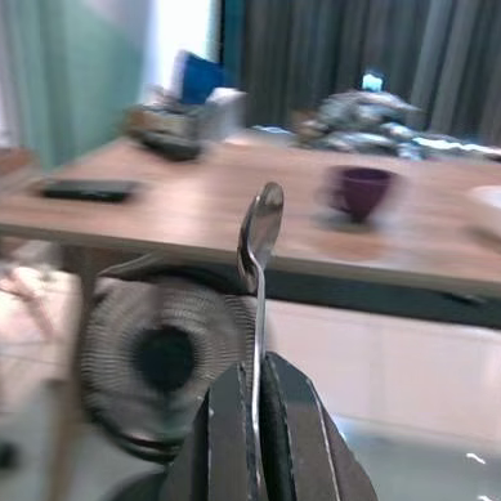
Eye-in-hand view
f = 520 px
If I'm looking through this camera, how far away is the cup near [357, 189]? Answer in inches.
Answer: 29.3 in
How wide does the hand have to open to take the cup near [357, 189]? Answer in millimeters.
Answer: 83 mm
